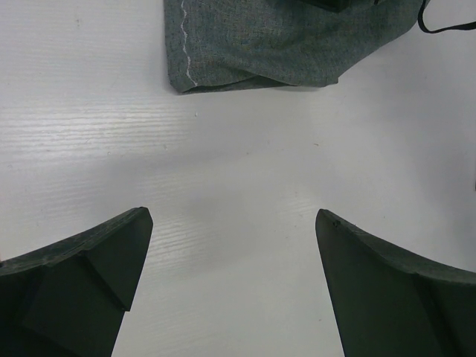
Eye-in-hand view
How far is the cloth @ (225, 44) from my fingertips in millimeters?
Answer: 184
